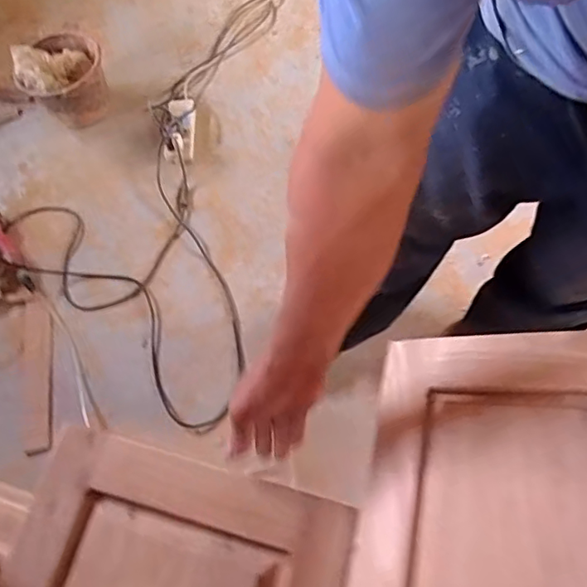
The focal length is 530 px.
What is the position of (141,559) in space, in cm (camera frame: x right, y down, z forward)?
(-15.2, 26.2, 55.0)

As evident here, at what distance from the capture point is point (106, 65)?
150.1 cm

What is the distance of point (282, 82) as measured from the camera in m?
1.560

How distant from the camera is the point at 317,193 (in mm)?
382

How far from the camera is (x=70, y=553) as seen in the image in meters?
0.549

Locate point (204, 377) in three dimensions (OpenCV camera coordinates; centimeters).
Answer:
(-20.3, 18.6, 121.5)

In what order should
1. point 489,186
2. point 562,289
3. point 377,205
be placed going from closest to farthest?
1. point 377,205
2. point 489,186
3. point 562,289

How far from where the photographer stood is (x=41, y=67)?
4.183ft

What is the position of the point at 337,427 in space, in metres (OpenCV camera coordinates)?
(0.090, 0.272, 1.133)

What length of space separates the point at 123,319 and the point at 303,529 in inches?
34.23

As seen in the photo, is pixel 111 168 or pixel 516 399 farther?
pixel 111 168

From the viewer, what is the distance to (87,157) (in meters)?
1.400

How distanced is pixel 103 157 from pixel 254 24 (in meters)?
0.626

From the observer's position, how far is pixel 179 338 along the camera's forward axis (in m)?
1.236

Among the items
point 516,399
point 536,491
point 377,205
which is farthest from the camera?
point 516,399

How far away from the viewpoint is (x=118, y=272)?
4.359 feet

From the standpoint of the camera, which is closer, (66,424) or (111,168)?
(66,424)

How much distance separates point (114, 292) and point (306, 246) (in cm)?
100.3

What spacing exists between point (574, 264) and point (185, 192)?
3.273 feet

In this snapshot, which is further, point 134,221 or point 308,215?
point 134,221

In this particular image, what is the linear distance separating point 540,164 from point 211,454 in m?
0.874

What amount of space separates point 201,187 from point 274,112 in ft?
1.092

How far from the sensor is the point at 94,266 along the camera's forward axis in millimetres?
1332
